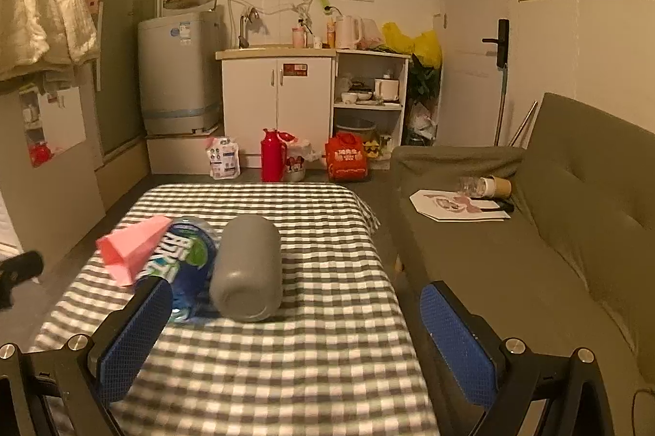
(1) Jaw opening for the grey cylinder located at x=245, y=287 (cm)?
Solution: about 6.4 cm
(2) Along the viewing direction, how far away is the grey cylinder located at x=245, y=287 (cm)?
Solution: about 25.3 cm
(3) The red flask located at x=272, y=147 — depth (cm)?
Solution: about 159.4 cm
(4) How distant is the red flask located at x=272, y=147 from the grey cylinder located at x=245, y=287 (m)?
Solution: about 1.385 m
